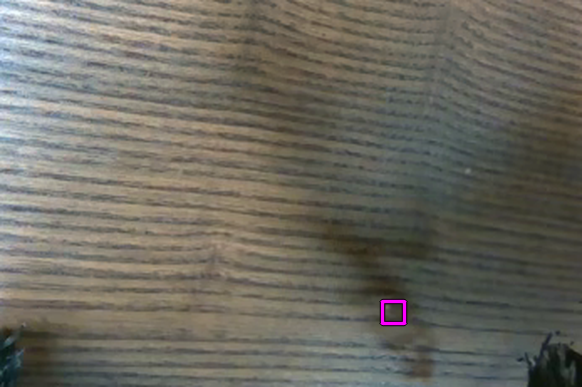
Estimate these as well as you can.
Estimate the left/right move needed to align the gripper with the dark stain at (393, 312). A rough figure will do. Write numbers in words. Right one inch.
